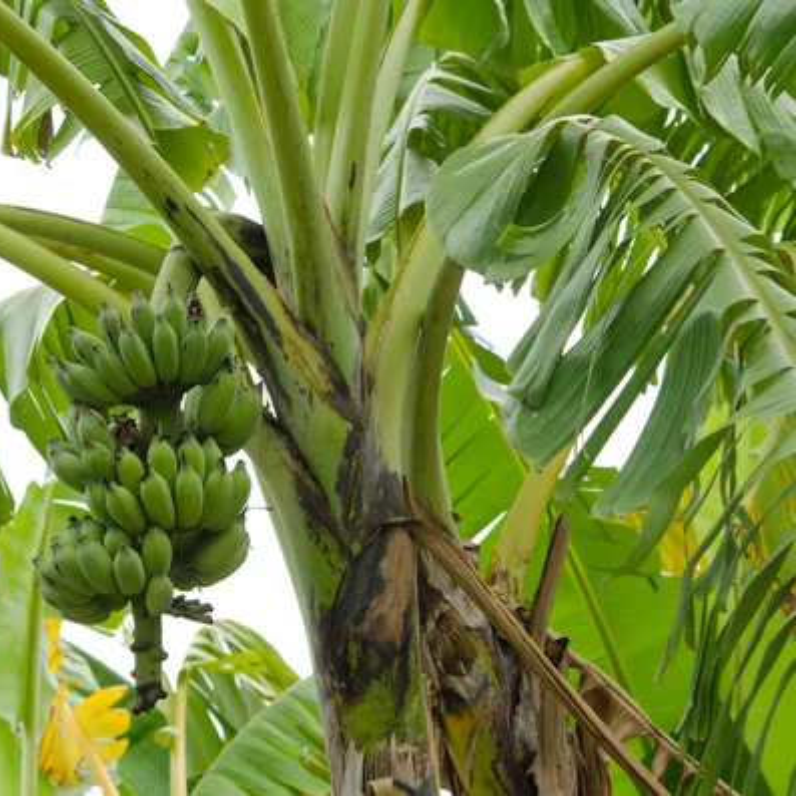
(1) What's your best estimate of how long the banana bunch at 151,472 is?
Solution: 0.58 metres.
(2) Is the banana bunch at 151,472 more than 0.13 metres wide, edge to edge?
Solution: Yes.
